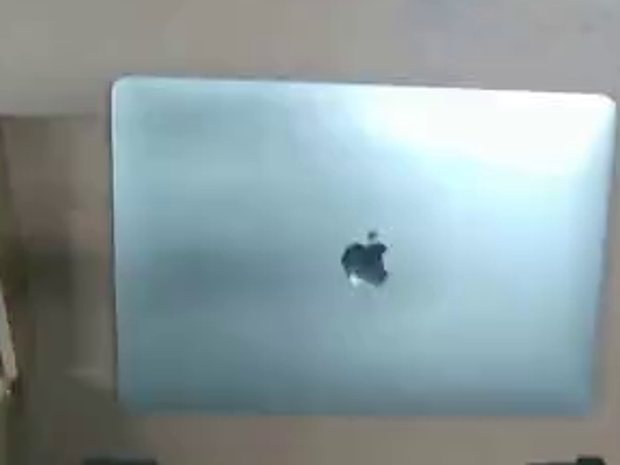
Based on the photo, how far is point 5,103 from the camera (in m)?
0.517

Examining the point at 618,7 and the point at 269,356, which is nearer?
the point at 618,7

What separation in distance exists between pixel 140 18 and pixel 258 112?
0.088 meters

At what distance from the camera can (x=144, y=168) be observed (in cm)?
51.7

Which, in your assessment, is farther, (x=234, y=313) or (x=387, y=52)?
(x=234, y=313)

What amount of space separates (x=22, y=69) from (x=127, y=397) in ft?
0.703

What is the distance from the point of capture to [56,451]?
56.3cm

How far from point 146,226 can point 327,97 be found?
137mm

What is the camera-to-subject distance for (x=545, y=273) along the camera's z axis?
0.520 metres

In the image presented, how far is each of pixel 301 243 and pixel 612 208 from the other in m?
0.199

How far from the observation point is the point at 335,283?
528 millimetres

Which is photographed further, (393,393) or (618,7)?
(393,393)

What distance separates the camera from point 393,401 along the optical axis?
54.3cm

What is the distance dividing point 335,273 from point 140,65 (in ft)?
0.568

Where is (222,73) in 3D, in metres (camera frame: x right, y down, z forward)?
(-0.052, -0.096, 0.507)

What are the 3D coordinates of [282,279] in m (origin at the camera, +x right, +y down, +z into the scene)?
(-0.016, 0.030, 0.529)

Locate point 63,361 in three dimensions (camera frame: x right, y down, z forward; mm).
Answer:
(-156, 82, 550)

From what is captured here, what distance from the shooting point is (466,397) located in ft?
1.773

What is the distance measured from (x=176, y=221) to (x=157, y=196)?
0.020 metres

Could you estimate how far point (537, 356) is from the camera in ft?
1.747

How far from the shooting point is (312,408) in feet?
1.794
